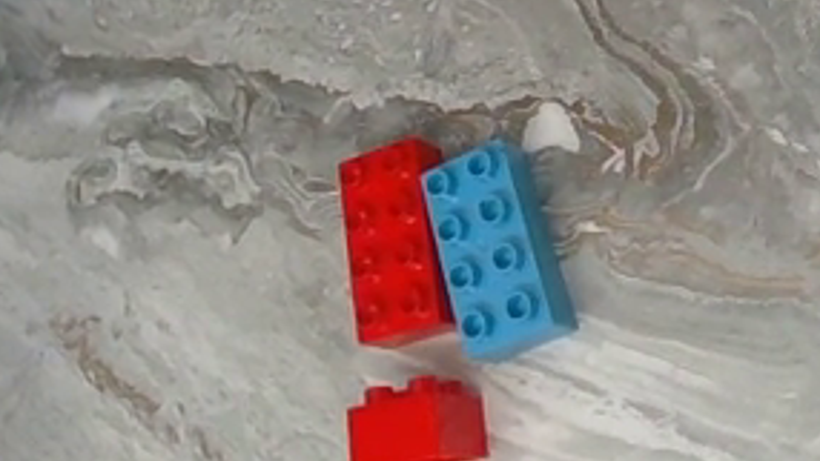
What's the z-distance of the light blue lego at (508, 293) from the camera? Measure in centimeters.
34.1 cm.

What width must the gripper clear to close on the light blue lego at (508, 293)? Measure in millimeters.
35 mm.

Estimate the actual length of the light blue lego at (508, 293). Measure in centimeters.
6.4 cm.

